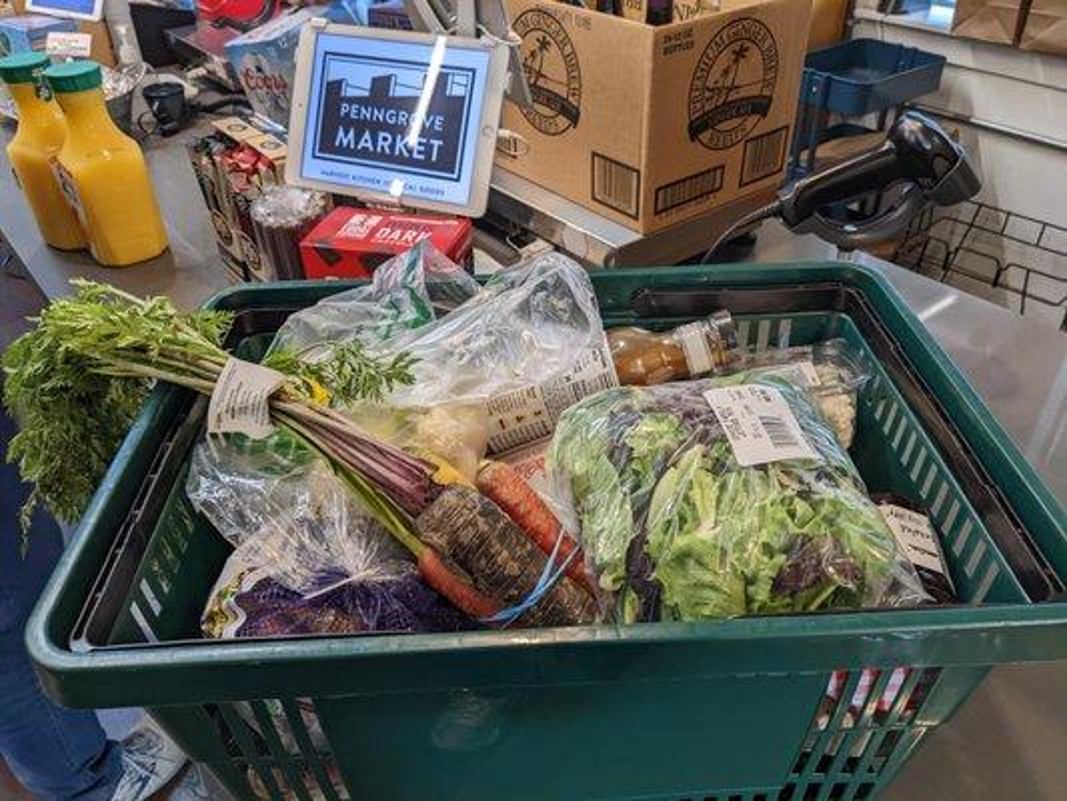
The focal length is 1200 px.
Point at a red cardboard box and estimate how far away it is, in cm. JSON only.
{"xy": [377, 241], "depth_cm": 111.3}
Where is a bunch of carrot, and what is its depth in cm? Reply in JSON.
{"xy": [461, 525], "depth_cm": 80.6}
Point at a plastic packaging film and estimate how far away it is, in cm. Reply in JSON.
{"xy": [721, 505], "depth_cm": 79.5}
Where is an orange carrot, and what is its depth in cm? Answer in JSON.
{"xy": [531, 515], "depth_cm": 86.0}
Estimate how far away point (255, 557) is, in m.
0.829
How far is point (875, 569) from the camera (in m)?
0.771
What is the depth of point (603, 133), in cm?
124.3
